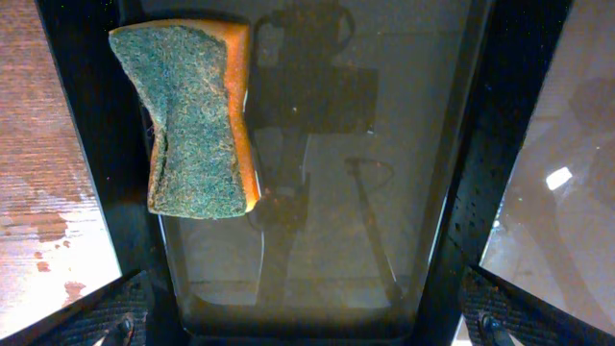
[request] What distance is the sponge near (193, 119) from the camera at?
[reply] Depth: 12.9 centimeters.
[request] Tell me how far into the scene pixel (219, 206) sits, measured from the camera.
[reply] Its depth is about 14.5 centimeters.
[request] Give the depth of pixel (553, 228) relative to the camera.
[reply] Roughly 19.9 centimeters.
[request] What's the distance between pixel (553, 228) and the sponge near (193, 119)?
[reply] roughly 22.5 centimeters
[request] Which is farther out, pixel (42, 282) or pixel (319, 145)?
[reply] Pixel (42, 282) is farther.
[request] Along the optical axis, what's the offset from pixel (11, 140) to pixel (55, 308)?
[reply] My estimate is 5.6 centimeters.
[request] Can you tell how far pixel (436, 325) is from the camera?
[reply] About 20.5 centimeters.
[request] How far is pixel (55, 308) from pixel (11, 140)?
[reply] Roughly 13.5 centimeters.
